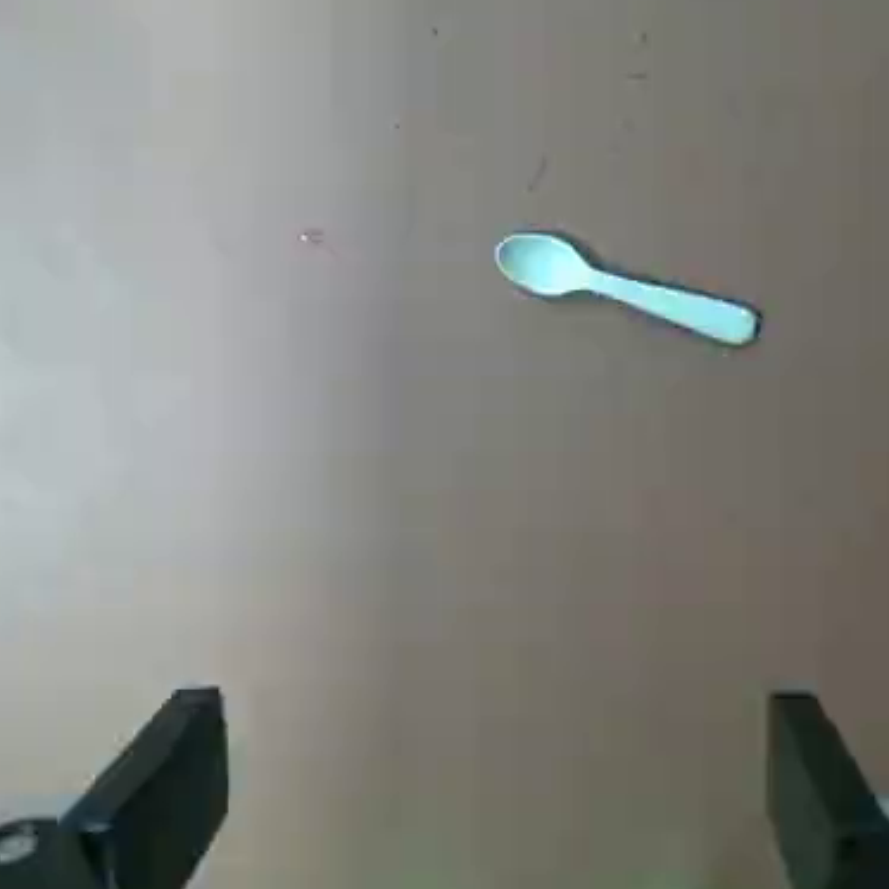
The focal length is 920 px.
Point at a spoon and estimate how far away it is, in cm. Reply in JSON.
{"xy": [538, 262], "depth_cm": 53.9}
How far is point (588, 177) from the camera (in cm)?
53.2
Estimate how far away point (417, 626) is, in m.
0.59
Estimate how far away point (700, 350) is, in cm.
55.0
